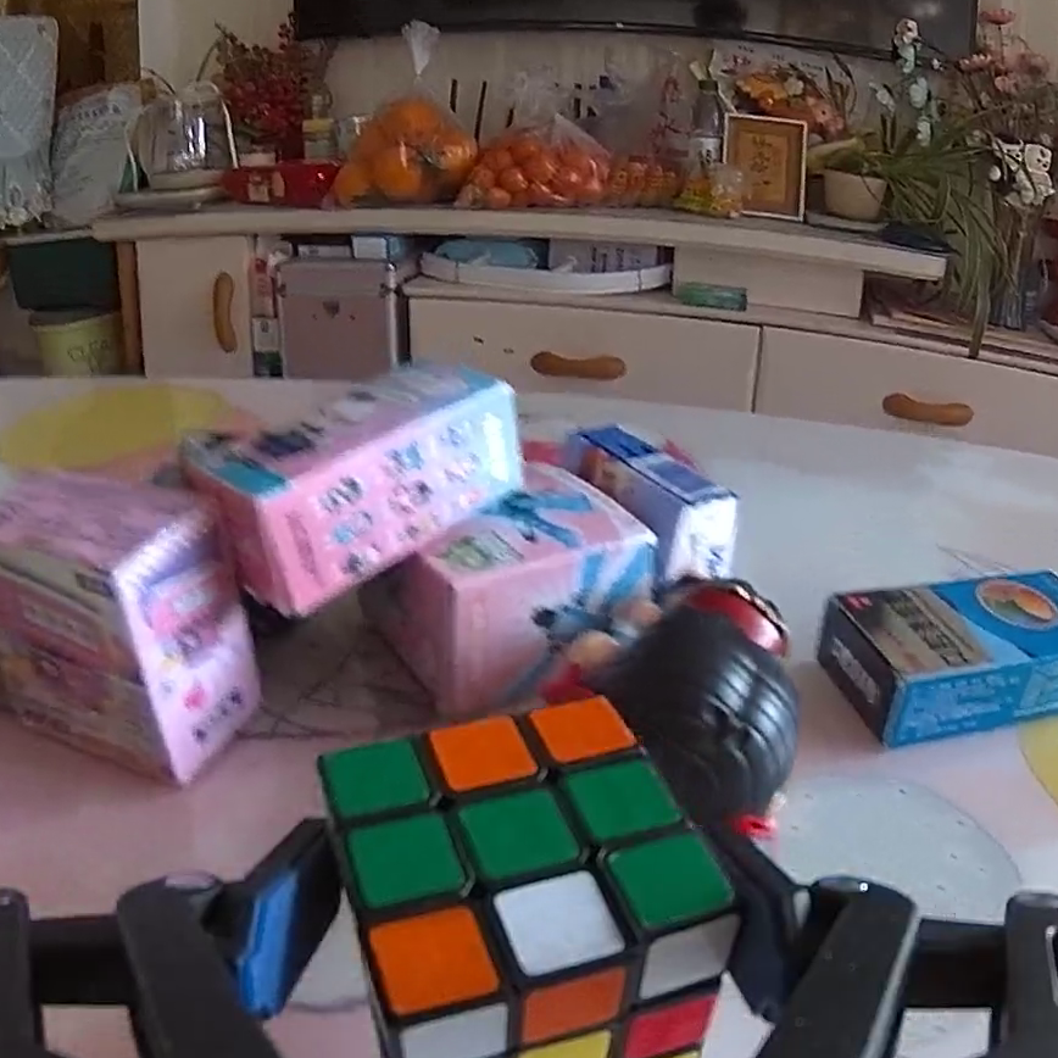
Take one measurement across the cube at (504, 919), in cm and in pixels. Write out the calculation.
Real size ≈ 4.4 cm
Opposite edges: (361, 949), (725, 874)
Size in pixels = √((725 - 361)² + (949 - 874)²) = 372 px
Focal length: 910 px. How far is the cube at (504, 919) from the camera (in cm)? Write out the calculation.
Distance = focal length · real size / size in pixels = 910 · 4.4 / 372 = 10.8 cm
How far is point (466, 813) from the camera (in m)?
0.113
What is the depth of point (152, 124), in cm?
133.5
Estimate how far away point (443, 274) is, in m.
1.309
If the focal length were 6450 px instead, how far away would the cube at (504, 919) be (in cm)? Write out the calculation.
Distance = focal length · real size / size in pixels = 6450 · 4.4 / 372 = 76.3 cm
